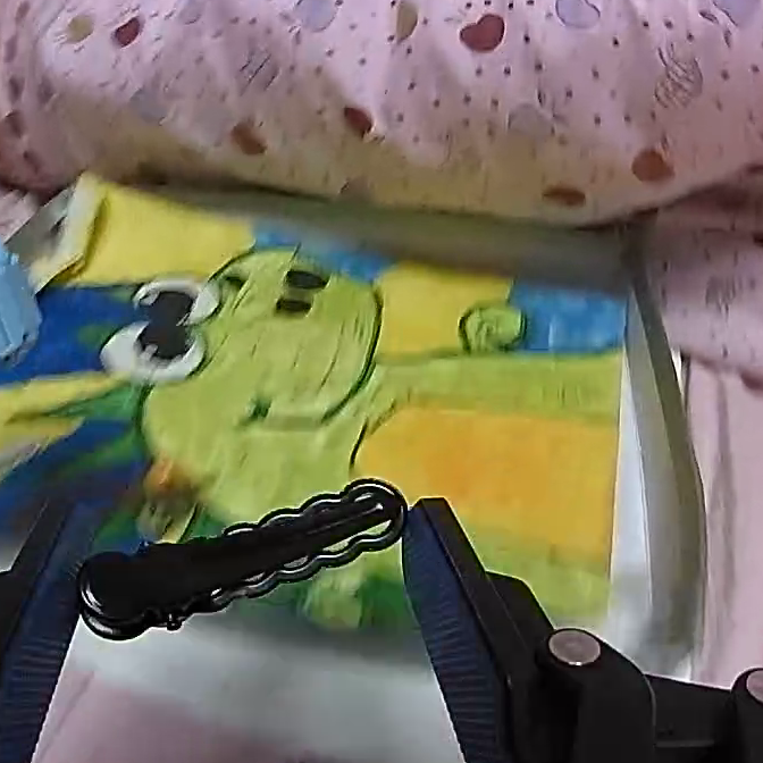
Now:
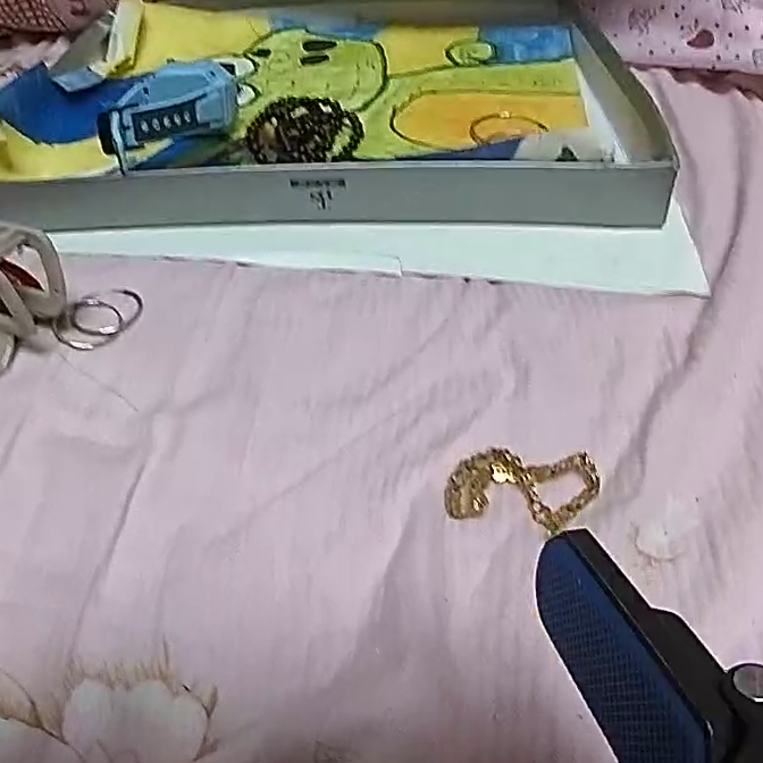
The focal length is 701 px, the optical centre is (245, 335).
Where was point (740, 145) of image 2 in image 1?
out of view
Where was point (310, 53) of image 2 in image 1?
[291, 294]
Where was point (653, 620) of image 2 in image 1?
on the gripper
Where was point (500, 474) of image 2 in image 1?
out of view
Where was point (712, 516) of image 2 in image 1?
out of view
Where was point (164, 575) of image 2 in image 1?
out of view
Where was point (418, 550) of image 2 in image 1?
out of view
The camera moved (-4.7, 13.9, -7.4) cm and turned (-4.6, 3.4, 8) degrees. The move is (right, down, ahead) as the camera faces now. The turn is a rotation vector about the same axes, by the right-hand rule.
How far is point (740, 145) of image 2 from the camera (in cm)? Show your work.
Match in image 1: out of view, so can't triangulate
Depth ≈ 30.5 cm
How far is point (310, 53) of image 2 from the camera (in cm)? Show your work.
Match in image 1: (291, 294)
Lens distortion: too large to triangulate
Depth ≈ 44.9 cm
